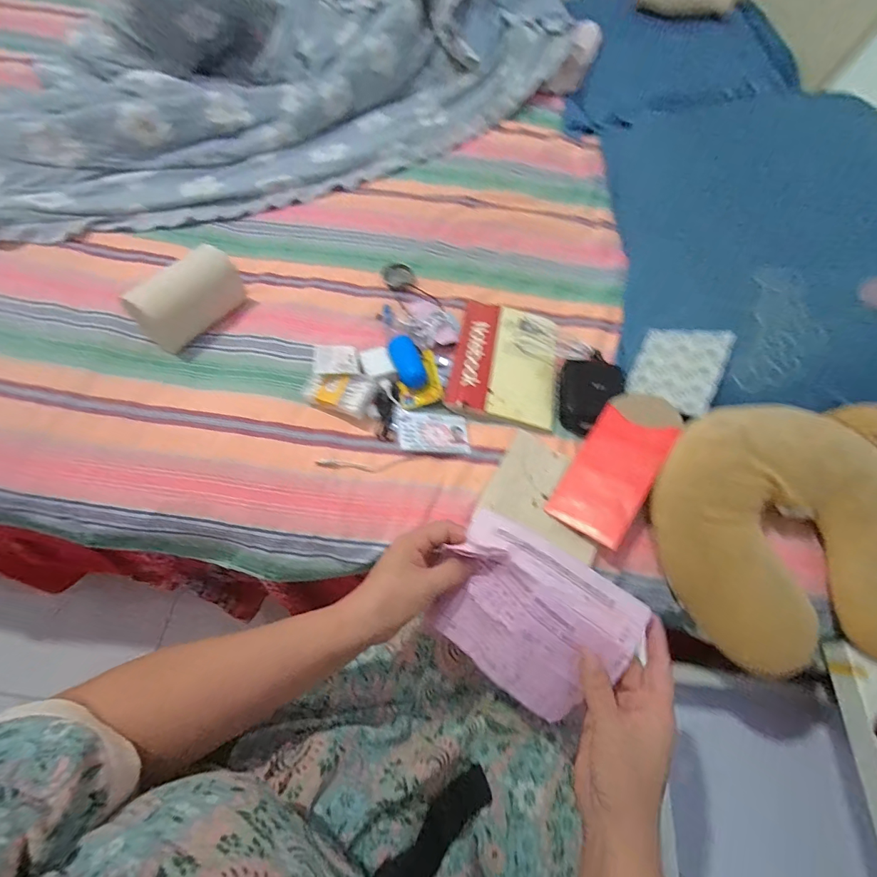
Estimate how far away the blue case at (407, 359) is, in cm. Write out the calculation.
Edges: (397, 335), (420, 389)
Actual size ~ 7.5 cm
Size in the image = sqrt((420 - 397)**2 + (389 - 335)**2) = 59 px
Focal length ~ 420 px
Distance from the camera = focal length * actual size / size in the image = 420 * 7.5 / 59 = 53.4 cm
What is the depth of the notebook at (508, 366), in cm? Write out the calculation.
Edges: (455, 352), (556, 376)
Actual size ~ 14.3 cm
Size in the image = sqrt((556 - 455)**2 + (376 - 352)**2) = 104 px
Distance from the camera = focal length * actual size / size in the image = 420 * 14.3 / 104 = 57.8 cm
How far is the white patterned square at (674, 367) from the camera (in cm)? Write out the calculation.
Edges: (717, 330), (683, 415)
Actual size ~ 11.6 cm
Size in the image = sqrt((717 - 683)**2 + (415 - 330)**2) = 92 px
Distance from the camera = focal length * actual size / size in the image = 420 * 11.6 / 92 = 53.0 cm
